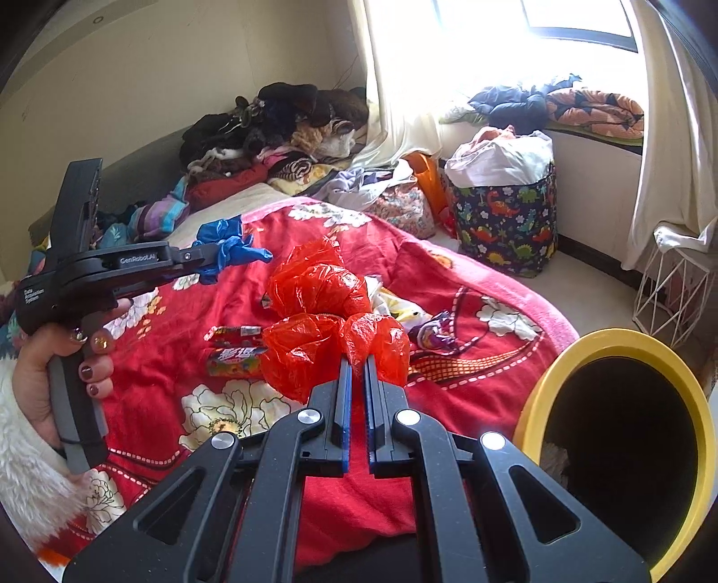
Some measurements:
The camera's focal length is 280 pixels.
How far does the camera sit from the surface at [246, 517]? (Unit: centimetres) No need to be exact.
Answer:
4
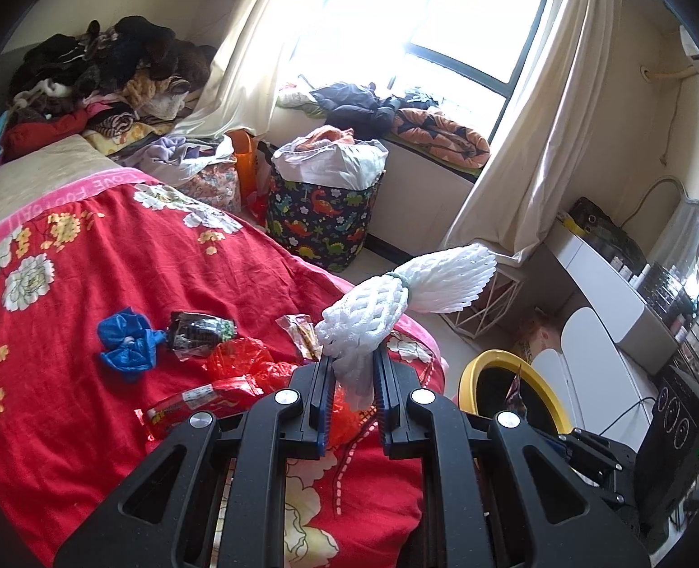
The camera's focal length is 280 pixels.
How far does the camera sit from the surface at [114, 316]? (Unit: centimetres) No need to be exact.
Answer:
19
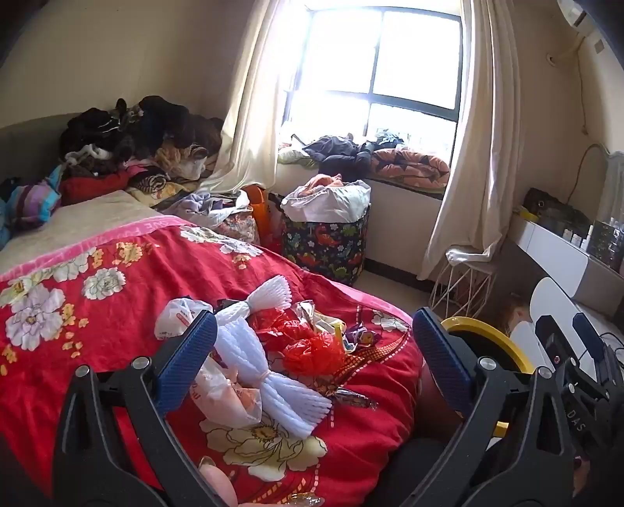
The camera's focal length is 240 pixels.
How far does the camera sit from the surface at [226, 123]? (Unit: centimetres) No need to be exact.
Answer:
175
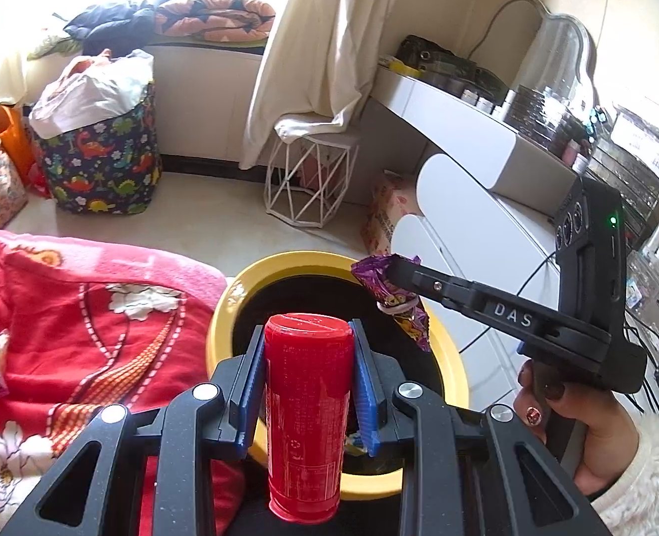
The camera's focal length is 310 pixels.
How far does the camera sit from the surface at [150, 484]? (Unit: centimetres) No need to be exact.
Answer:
15
